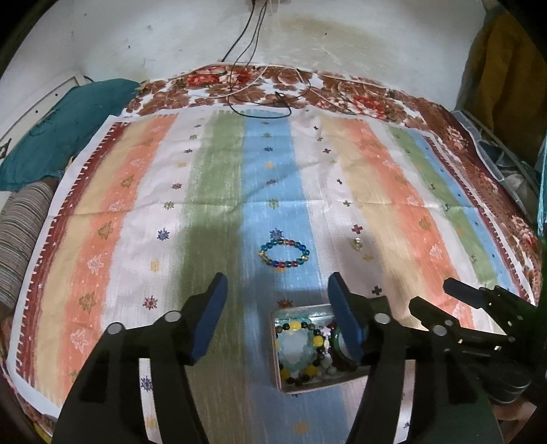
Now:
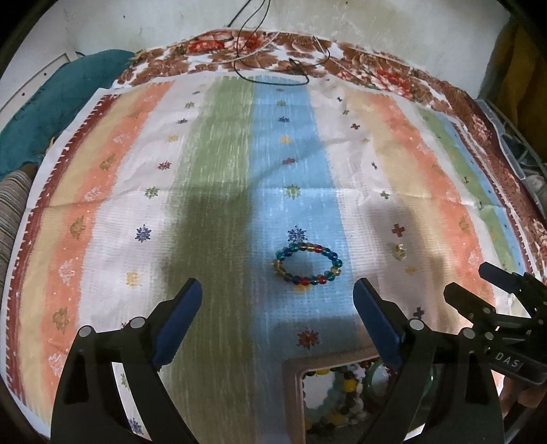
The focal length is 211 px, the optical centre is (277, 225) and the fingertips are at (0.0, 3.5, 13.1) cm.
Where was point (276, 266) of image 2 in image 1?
[261, 254]
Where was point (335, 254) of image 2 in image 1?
[304, 246]
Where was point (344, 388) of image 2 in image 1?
[314, 344]
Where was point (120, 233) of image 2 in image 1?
[144, 233]
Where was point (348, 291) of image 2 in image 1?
[314, 272]
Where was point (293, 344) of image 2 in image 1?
[273, 308]
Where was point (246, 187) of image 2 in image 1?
[239, 202]
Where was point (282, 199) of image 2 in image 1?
[265, 209]
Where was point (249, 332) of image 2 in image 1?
[241, 299]
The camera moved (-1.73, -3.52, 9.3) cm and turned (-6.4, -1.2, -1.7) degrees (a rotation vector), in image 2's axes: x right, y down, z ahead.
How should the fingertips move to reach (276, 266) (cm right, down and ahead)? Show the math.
In image 1: (261, 254)
Lens distortion: small
Corrected for the turn = (261, 254) rotated by (6.4, 1.2, 1.7) degrees = (265, 230)
Parallax in y = 230 - 266 = -36 px
Pixels from centre = 230 - 225 = 5 px
Depth = (focal length × move down - pixels from centre × move ahead) / parallax = (211 × (-3.52) - 5 × 9.3) / (-36) = (-742.72 - 46.5) / (-36) = -789.22 / (-36) = 21.9 cm
Right of the camera = (x - centre x) × depth / focal length = (276 - 277) × 21.9 / 211 = -0.1 cm
Down from the camera = (y - centre y) × depth / focal length = (266 - 225) × 21.9 / 211 = 4.3 cm
Offset = (right, down, depth) - fingertips = (-0.1, 4.3, 21.9) - (0.0, 3.5, 13.1) = (-0.1, 0.8, 8.8) cm
Between the fingers? no
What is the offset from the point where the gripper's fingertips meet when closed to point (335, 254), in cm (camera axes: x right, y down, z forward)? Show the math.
In image 1: (304, 246)
Lens distortion: small
Corrected for the turn = (304, 246) rotated by (6.4, 1.2, 1.7) degrees = (308, 223)
Parallax in y = 223 - 254 = -31 px
Pixels from centre = 223 - 225 = -2 px
Depth = (focal length × move down - pixels from centre × move ahead) / parallax = (211 × (-3.52) - (-2) × 9.3) / (-31) = (-742.72 - (-18.6)) / (-31) = -724.12 / (-31) = 23.4 cm
Right of the camera ≈ 6.7 cm
Down from the camera ≈ 3.4 cm
Offset = (right, down, depth) - fingertips = (6.7, 3.4, 23.4) - (0.0, 3.5, 13.1) = (6.7, -0.1, 10.3) cm
Between the fingers? no
